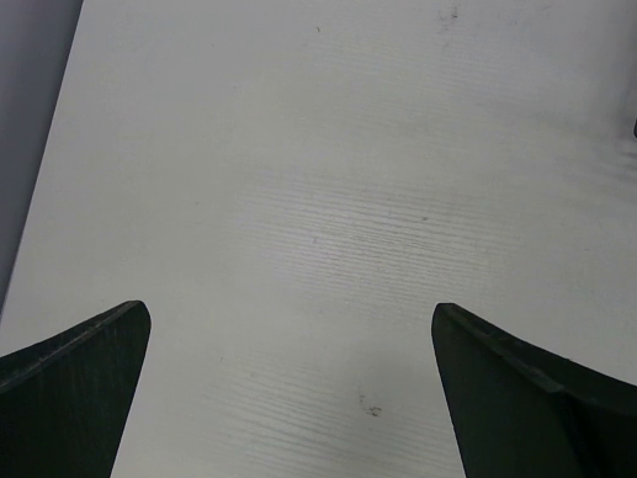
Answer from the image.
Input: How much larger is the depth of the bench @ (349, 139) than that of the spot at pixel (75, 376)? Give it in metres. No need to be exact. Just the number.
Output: 0.24
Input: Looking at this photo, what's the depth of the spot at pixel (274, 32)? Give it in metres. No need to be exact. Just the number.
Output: 0.36
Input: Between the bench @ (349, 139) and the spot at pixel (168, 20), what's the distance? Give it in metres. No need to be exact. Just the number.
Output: 0.17
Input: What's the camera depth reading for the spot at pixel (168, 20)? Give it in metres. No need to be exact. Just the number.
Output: 0.37
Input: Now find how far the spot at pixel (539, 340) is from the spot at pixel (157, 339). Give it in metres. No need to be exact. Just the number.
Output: 0.26
